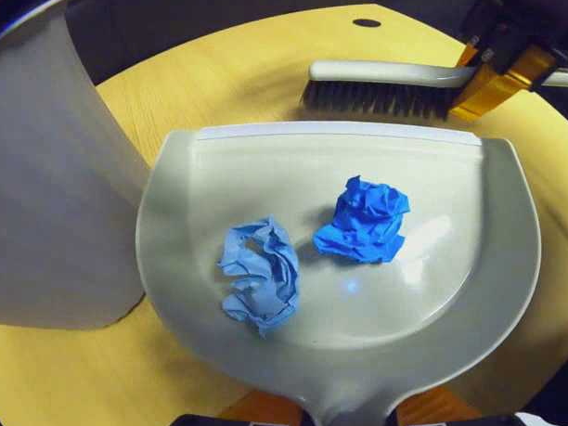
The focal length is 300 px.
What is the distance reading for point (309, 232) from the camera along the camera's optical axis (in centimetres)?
14.4

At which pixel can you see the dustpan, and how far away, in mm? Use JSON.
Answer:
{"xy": [469, 278], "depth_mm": 122}

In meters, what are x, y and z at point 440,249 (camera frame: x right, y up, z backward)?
(0.077, -0.019, -0.131)

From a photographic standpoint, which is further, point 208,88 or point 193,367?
point 208,88

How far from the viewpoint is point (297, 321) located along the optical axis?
0.130 m

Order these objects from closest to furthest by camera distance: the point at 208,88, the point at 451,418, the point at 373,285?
1. the point at 451,418
2. the point at 373,285
3. the point at 208,88

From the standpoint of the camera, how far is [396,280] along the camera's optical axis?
0.129 meters

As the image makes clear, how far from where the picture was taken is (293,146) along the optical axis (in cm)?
14.9

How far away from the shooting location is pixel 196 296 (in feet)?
0.431

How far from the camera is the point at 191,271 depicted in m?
0.140

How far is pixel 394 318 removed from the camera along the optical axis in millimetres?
123

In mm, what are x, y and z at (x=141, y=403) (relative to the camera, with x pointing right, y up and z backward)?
(-104, -131, -140)

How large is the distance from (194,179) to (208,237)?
0.120ft

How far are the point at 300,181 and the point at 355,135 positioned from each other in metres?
0.039

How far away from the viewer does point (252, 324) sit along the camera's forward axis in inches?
5.13

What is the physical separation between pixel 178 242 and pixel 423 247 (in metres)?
0.122

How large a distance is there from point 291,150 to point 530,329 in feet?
0.627

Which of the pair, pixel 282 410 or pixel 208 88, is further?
pixel 208 88
